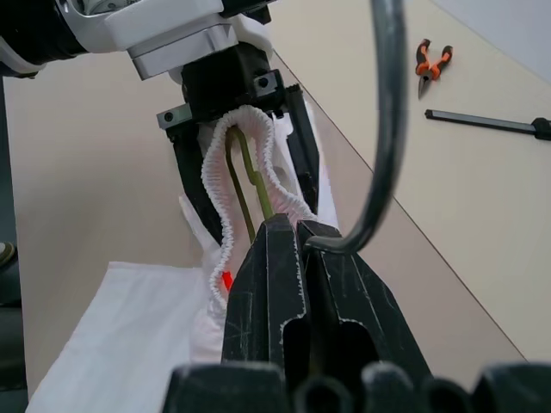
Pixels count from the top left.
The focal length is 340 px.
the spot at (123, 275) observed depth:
32.1 cm
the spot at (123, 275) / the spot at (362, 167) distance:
28.1 cm
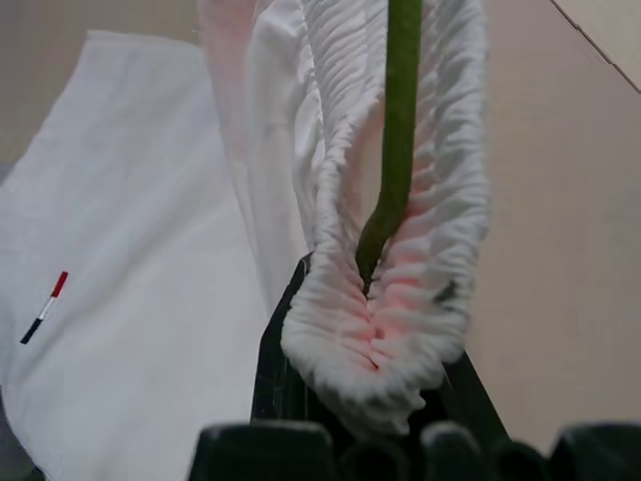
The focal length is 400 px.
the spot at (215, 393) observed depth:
19.3 cm
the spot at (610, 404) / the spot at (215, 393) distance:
20.6 cm
